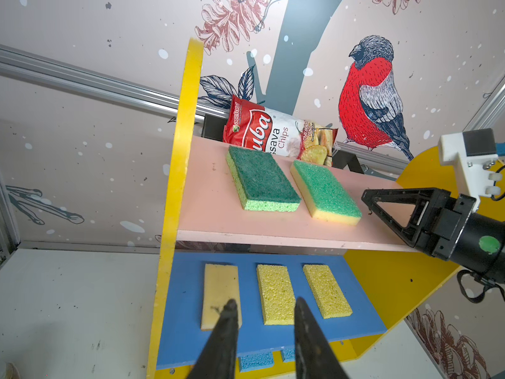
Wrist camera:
how far is the green sponge seen at (267,192) in front of gripper along the direction its pointing -> 15.6 centimeters
L/R offset to the green sponge seen at (267,192) from the tips? -> 0.6 centimeters right
